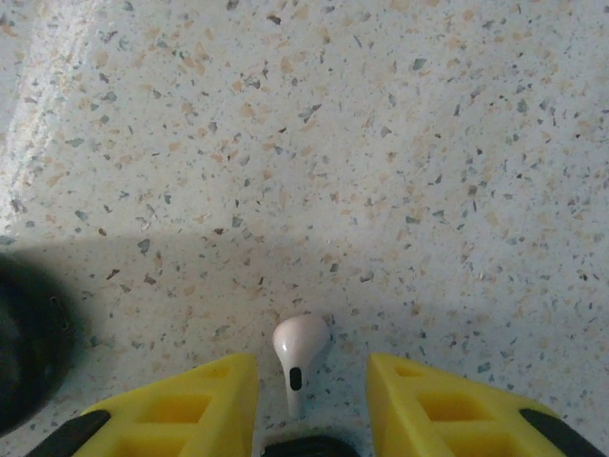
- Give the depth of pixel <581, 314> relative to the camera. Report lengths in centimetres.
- About 12.4 centimetres from the camera.
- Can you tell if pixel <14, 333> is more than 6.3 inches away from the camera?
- no
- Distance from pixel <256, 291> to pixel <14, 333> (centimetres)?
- The distance is about 5.9 centimetres.
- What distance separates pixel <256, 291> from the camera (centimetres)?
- Around 11.0 centimetres.
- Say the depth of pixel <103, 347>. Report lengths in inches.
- Estimated at 4.2 inches.
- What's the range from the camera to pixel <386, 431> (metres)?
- Depth: 0.073 metres.
